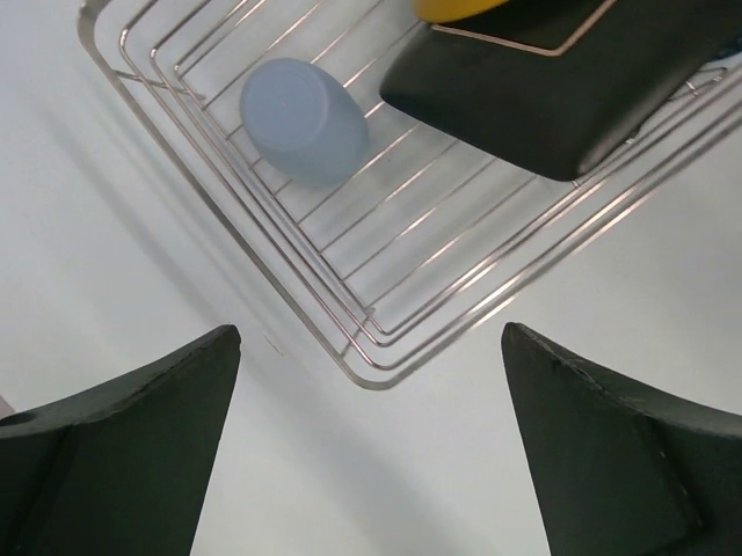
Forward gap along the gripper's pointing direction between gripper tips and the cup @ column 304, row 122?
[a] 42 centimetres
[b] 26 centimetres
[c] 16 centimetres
c
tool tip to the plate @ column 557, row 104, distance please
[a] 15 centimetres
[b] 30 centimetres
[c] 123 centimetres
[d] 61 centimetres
a
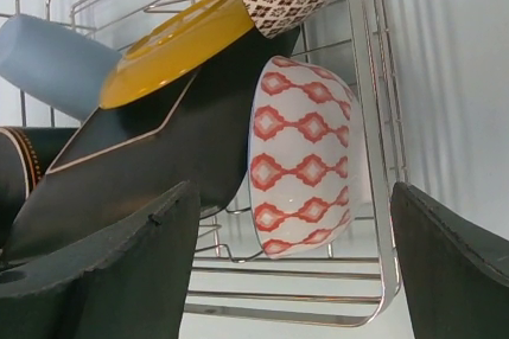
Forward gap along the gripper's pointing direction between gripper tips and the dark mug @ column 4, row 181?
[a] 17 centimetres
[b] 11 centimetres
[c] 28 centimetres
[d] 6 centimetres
b
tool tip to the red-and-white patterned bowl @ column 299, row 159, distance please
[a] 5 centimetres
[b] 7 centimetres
b
